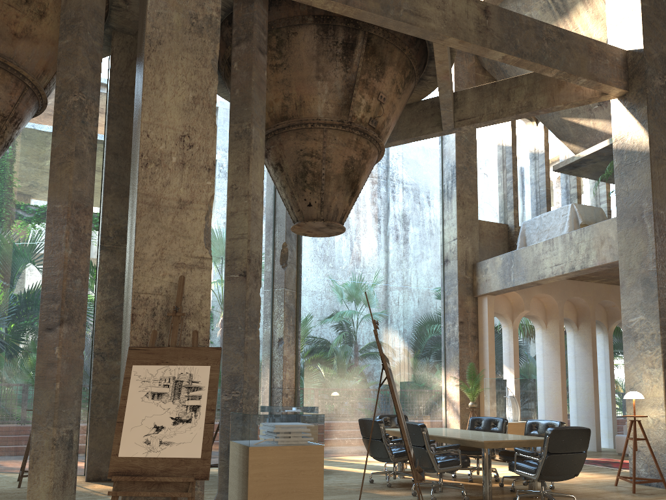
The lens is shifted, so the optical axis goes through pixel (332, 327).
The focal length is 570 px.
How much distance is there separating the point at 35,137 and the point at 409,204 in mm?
32429

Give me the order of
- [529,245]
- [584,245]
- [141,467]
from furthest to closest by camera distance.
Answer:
[529,245] → [584,245] → [141,467]

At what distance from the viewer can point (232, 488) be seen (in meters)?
5.64

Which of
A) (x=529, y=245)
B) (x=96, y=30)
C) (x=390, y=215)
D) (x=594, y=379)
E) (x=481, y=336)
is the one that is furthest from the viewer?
(x=390, y=215)

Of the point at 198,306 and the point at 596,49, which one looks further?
the point at 596,49

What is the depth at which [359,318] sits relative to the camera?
49285 mm

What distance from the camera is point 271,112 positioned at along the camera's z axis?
7.95m

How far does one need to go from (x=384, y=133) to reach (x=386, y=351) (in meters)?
46.3

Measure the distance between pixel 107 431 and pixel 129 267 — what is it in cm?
370

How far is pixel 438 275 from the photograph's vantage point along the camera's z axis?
2224 inches

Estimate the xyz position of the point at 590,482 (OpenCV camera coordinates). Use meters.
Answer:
(3.65, 2.20, 8.09)

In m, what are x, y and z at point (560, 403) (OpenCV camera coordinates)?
(5.00, 1.68, 12.56)

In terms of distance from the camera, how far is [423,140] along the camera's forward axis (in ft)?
100

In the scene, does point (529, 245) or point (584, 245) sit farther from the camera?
point (529, 245)

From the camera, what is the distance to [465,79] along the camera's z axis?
1280 centimetres

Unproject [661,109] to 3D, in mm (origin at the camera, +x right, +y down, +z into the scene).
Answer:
(4750, -3148, 8275)

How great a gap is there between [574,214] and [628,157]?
2.30 meters

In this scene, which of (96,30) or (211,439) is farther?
(96,30)

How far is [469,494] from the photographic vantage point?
702 centimetres

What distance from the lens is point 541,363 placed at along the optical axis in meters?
48.9

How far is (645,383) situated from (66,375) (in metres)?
7.36

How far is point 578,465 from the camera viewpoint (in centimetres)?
614

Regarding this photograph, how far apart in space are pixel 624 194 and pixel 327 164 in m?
4.41
